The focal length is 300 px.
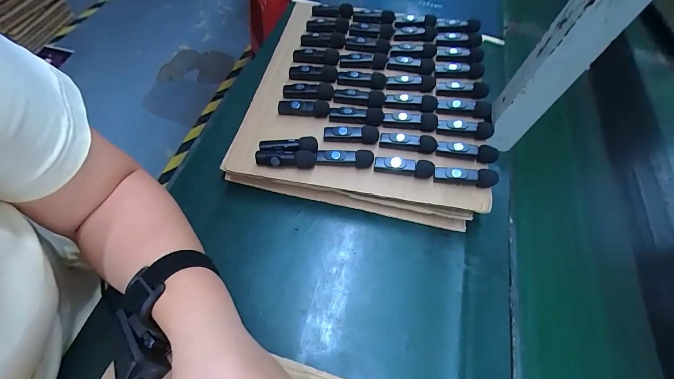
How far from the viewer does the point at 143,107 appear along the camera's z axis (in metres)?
1.330

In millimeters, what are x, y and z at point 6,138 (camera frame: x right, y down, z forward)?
(-205, -31, 186)

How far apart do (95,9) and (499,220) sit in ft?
7.848

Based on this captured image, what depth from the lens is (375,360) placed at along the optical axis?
0.287 m

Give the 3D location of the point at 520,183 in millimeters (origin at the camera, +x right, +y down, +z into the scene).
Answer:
(237, -8, 388)

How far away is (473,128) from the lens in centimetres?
35.0

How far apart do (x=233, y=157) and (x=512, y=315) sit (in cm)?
35.3

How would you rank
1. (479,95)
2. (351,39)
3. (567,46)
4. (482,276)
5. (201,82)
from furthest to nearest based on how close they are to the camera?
(201,82) → (351,39) → (479,95) → (482,276) → (567,46)

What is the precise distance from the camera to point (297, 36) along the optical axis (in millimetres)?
456

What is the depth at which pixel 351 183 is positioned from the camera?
33.1 centimetres

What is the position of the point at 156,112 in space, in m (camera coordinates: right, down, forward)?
(-0.789, -0.336, 1.317)

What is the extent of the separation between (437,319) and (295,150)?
0.759 ft

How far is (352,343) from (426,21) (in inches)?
17.47

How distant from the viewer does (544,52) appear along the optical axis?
296 mm

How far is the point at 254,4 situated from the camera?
124.6cm

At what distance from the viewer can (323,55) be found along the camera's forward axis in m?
0.421

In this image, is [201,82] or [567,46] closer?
[567,46]

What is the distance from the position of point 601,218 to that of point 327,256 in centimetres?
35.6

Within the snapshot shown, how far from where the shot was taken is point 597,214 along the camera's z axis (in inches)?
15.32

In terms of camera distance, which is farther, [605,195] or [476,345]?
[605,195]

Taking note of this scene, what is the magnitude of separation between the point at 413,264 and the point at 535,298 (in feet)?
0.468

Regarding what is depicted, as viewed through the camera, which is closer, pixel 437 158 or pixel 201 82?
pixel 437 158

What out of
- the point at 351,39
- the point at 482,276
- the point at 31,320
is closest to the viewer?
the point at 31,320
